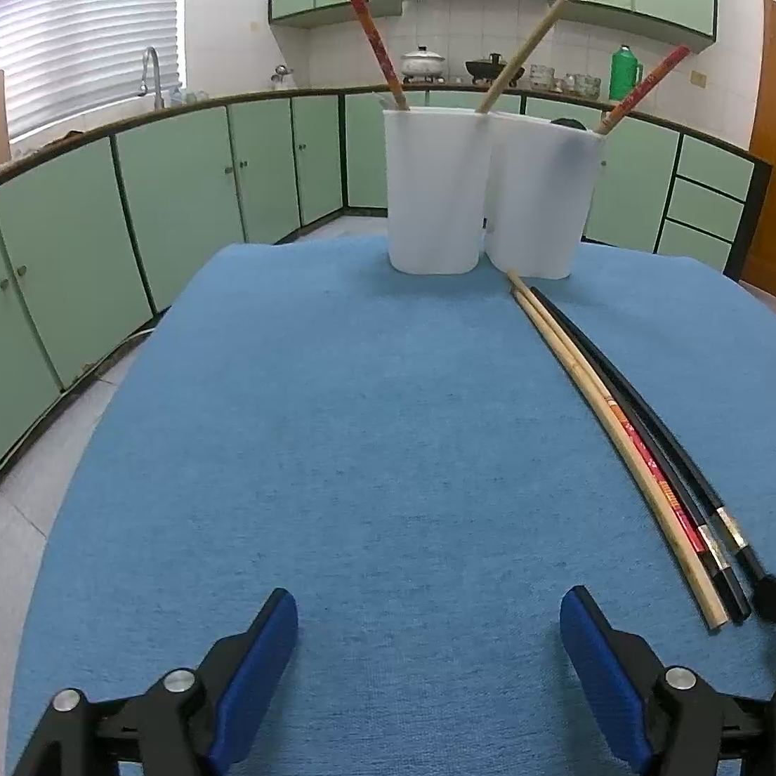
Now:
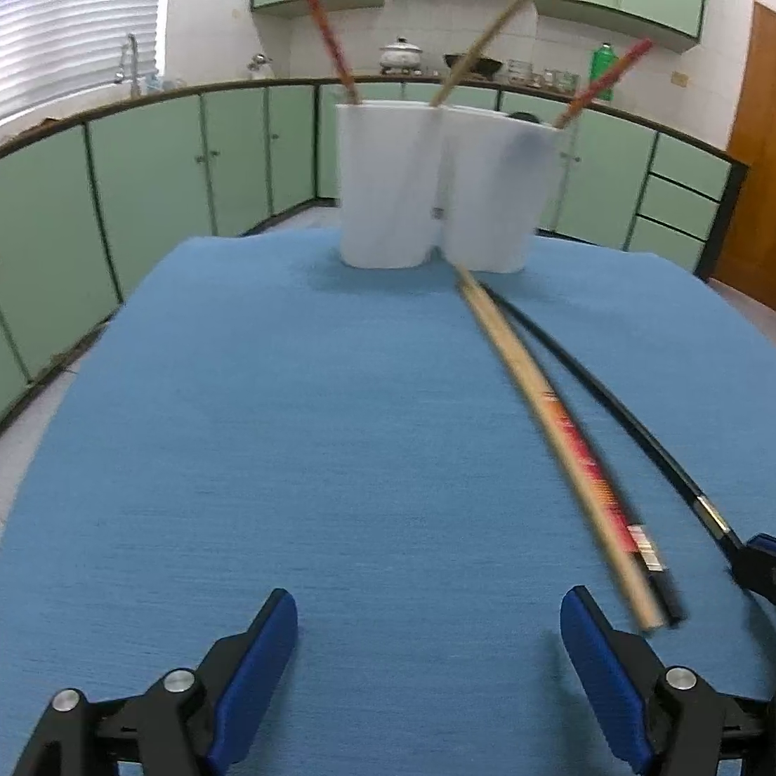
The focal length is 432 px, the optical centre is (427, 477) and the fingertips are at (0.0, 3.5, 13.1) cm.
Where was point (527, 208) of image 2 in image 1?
[573, 214]
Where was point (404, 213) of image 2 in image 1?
[452, 219]
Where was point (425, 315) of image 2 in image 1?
[477, 321]
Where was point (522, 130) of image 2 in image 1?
[567, 136]
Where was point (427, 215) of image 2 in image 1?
[476, 221]
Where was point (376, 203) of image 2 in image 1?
[423, 210]
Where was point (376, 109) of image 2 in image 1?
[422, 116]
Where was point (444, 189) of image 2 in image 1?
[492, 196]
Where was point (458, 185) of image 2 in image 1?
[505, 192]
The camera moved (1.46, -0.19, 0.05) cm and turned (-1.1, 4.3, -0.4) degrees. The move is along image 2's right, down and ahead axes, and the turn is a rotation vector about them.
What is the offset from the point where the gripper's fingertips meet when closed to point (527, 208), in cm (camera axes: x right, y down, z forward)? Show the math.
Match in image 1: (573, 214)
Lens distortion: too large to triangulate
Estimated depth ≈ 25.5 cm
Right of the camera ≈ 7.0 cm
Down from the camera ≈ -18.9 cm
From the fingertips = (right, down, depth) - fingertips = (7.0, -18.9, 25.5) - (0.0, 3.5, 13.1) = (7.0, -22.4, 12.4) cm
Would closing now pinch that exact spot? no
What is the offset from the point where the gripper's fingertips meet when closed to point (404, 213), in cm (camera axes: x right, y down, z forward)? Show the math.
Match in image 1: (452, 219)
Lens distortion: too large to triangulate
Estimated depth ≈ 25.0 cm
Right of the camera ≈ -1.6 cm
Down from the camera ≈ -17.7 cm
From the fingertips = (right, down, depth) - fingertips = (-1.6, -17.7, 25.0) - (0.0, 3.5, 13.1) = (-1.6, -21.2, 11.9) cm
Would closing now pinch that exact spot? no
